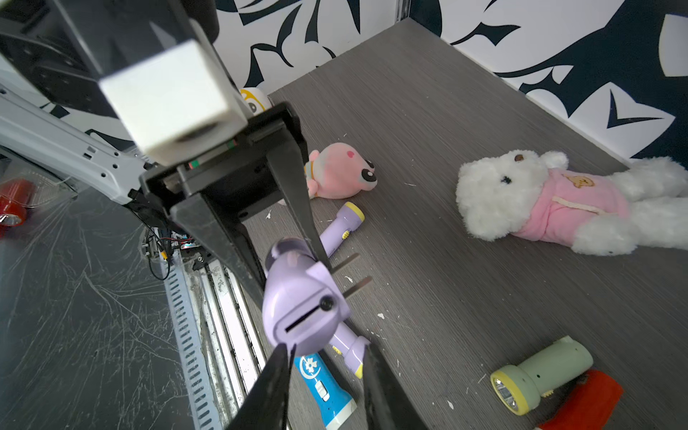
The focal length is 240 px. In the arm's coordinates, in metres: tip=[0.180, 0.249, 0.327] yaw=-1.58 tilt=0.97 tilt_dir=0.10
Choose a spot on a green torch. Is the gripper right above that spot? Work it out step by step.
Green torch: pixel (524, 382)
Where the gripper would land: (363, 357)
Offset right in the image ≈ 0.195 m
Offset up in the image ≈ -0.022 m
Image right, in the arm's axes = (cos(yaw), sin(yaw)) = (cos(-1.58), sin(-1.58)) = (-0.009, -1.000)
Image up, in the arm's axes = (-sin(yaw), cos(yaw)) = (1.000, -0.009)
Move = offset right × image right + offset up × image up = 0.195 × (-0.009, -1.000) + (-0.022) × (1.000, -0.009) = (-0.024, -0.195) m
New position = tip + move = (0.180, 0.249) + (-0.024, -0.195) = (0.156, 0.054) m
Length of the move = √((-0.024)² + (-0.195)²) = 0.196 m
Lined up (within 0.02 m)? 0.196 ≥ 0.02, so no
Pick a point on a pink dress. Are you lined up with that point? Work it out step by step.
Pink dress: pixel (577, 196)
Where the gripper would land: (363, 357)
Offset right in the image ≈ 0.298 m
Offset up in the image ≈ 0.182 m
Image right, in the arm's axes = (cos(yaw), sin(yaw)) = (cos(-1.58), sin(-1.58)) = (-0.009, -1.000)
Image up, in the arm's axes = (-sin(yaw), cos(yaw)) = (1.000, -0.009)
Move = offset right × image right + offset up × image up = 0.298 × (-0.009, -1.000) + 0.182 × (1.000, -0.009) = (0.179, -0.300) m
New position = tip + move = (0.180, 0.249) + (0.179, -0.300) = (0.359, -0.051) m
Length of the move = √(0.179² + (-0.300)²) = 0.349 m
Lined up (within 0.02 m)? 0.349 ≥ 0.02, so no
